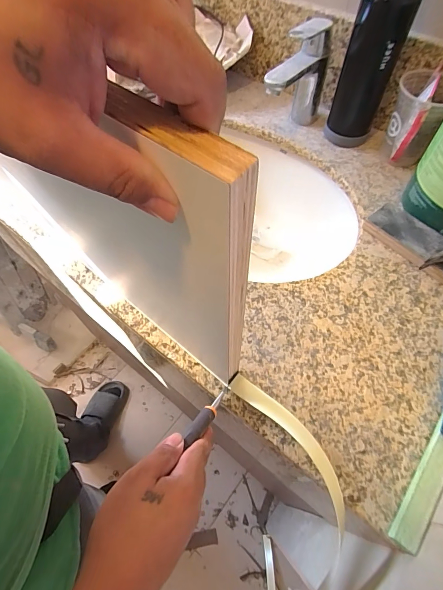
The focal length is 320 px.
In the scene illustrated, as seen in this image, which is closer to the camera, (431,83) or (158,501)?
(158,501)

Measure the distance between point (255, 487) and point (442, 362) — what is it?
35.40 inches

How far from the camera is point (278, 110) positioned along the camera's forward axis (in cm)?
65.9

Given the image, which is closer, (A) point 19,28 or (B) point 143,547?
(A) point 19,28

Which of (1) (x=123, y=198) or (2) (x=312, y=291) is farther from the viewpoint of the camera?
(2) (x=312, y=291)

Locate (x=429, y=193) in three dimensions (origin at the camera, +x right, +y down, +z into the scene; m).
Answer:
(0.295, -0.144, 0.457)

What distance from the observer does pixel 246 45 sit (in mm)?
624

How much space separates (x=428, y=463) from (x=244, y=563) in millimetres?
929

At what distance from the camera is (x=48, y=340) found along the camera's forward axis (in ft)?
4.322

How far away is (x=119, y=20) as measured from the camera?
103 millimetres

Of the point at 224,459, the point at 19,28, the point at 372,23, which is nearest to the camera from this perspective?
the point at 19,28

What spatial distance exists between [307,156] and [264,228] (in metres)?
0.192

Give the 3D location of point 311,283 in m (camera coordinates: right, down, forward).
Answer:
(0.127, -0.016, 0.452)

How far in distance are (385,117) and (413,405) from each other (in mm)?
517

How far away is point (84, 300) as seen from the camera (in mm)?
633

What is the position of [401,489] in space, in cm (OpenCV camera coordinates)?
(18.3, 19.7, 32.9)

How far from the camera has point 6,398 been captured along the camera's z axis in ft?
0.845

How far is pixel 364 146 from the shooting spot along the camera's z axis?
1.955 feet

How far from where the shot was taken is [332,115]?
1.934 feet

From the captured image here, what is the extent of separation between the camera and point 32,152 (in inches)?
4.72

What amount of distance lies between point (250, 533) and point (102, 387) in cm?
70.6

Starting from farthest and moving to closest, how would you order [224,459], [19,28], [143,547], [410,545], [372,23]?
1. [224,459]
2. [372,23]
3. [410,545]
4. [143,547]
5. [19,28]

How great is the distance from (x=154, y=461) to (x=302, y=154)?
0.558 meters
